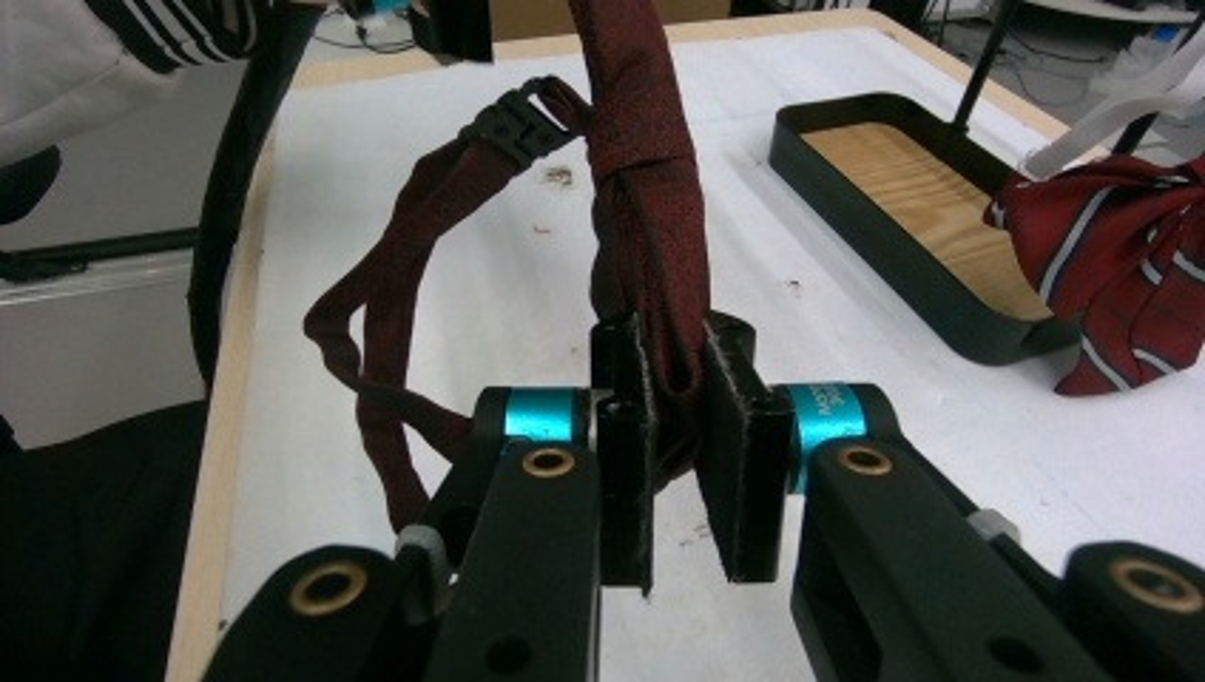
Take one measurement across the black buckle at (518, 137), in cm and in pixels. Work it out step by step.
Actual size ~ 1.2 cm
Edges: (498, 104), (532, 160)
Apparent size = sqrt((532 - 498)**2 + (160 - 104)**2) = 66 px
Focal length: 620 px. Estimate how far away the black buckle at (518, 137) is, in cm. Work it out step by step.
Distance = focal length * actual size / apparent size = 620 * 1.2 / 66 = 11.3 cm
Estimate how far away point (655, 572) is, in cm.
21.0
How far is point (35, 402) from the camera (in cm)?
99.9
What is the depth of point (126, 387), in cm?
102.2
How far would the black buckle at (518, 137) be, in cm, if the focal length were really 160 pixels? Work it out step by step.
Distance = focal length * actual size / apparent size = 160 * 1.2 / 66 = 2.9 cm
